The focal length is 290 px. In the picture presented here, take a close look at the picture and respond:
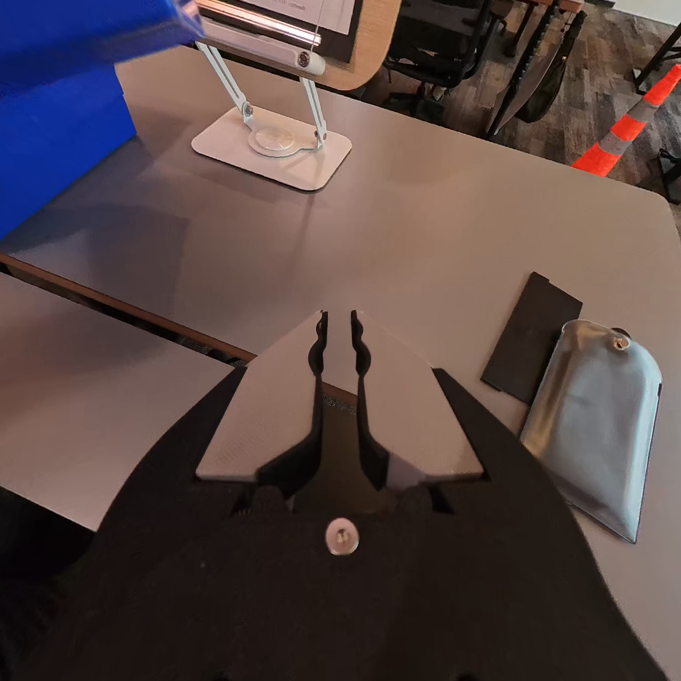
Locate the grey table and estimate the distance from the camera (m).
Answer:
[405, 239], 0.402 m

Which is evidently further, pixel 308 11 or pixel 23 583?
pixel 23 583

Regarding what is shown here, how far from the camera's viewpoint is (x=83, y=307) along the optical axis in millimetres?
304

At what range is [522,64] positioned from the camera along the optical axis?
1.074 metres

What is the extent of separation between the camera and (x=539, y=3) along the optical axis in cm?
141.0

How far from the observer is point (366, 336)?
0.112 meters

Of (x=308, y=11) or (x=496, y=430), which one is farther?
(x=308, y=11)

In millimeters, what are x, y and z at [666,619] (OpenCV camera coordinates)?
(260, 222, 228)

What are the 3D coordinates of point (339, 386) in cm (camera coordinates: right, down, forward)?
(-0.1, 4.7, 29.2)

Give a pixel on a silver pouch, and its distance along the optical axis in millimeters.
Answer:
(597, 424), 290 millimeters

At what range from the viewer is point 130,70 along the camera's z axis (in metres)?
0.539

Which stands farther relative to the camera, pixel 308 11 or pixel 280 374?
pixel 308 11

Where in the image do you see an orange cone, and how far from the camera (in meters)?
(634, 121), 1.203 meters

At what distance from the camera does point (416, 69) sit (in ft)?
5.213

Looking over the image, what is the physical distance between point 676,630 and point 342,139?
0.689m

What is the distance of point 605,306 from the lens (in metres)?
0.379

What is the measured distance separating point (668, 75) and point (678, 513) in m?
1.720

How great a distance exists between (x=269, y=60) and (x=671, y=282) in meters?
0.608

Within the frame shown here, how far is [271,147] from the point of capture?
454 mm

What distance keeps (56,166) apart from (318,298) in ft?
1.212

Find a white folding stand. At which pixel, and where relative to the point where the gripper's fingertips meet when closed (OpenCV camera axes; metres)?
(272,151), offset (-0.107, -0.285, 0.301)
